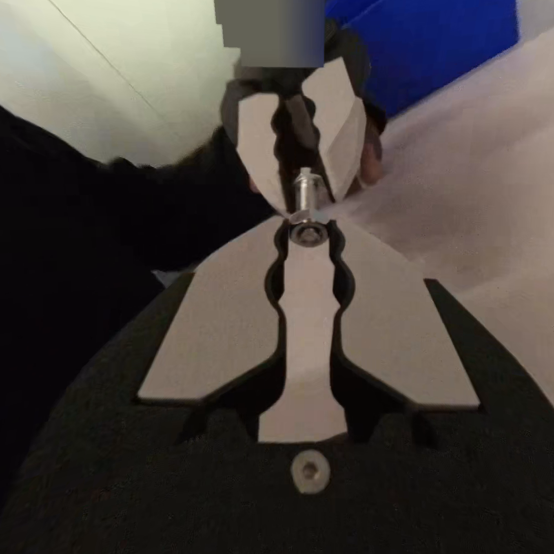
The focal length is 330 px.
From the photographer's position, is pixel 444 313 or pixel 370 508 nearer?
pixel 370 508

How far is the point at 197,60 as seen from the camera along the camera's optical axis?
3.837 feet

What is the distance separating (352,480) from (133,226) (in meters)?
0.382

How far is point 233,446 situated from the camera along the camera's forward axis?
0.181 feet

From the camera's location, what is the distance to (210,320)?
0.266ft

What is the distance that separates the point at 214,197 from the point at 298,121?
163 millimetres

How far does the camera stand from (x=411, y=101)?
307mm

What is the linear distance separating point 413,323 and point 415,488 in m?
0.035

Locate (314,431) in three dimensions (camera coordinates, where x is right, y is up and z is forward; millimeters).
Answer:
(22, -80, 183)

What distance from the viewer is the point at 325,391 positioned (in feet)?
0.632

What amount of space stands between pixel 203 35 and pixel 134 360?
4.526 ft

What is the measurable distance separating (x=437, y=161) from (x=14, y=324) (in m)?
0.323

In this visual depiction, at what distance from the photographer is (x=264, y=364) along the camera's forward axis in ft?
0.236

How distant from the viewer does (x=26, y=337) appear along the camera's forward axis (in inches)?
9.73

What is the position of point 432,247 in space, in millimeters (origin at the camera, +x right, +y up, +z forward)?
(99, 20, 198)

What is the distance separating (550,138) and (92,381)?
10.37 inches

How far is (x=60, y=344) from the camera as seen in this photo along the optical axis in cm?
26.7

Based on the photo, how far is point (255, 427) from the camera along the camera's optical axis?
0.210 metres

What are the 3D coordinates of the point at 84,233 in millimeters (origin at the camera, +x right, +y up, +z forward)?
(-172, 42, 314)
